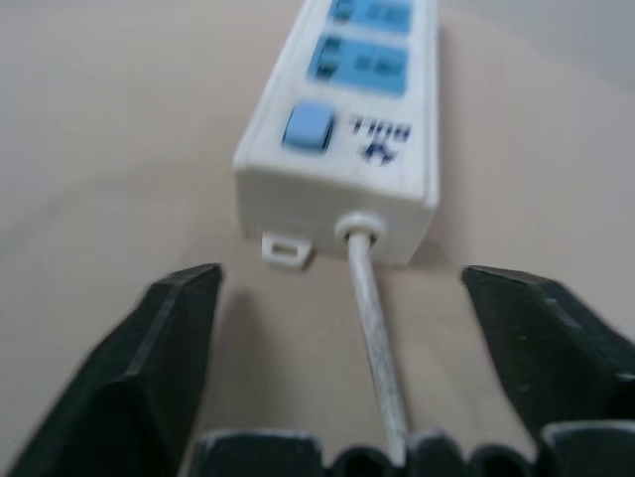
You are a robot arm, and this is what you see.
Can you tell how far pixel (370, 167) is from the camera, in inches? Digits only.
4.3
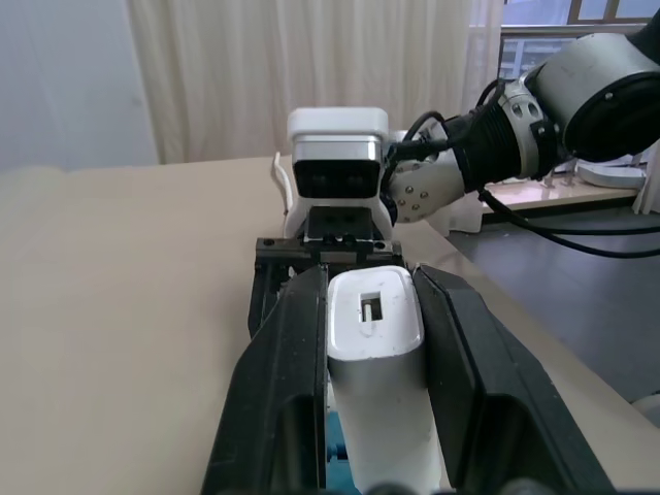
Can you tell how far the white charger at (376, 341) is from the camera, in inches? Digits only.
3.3
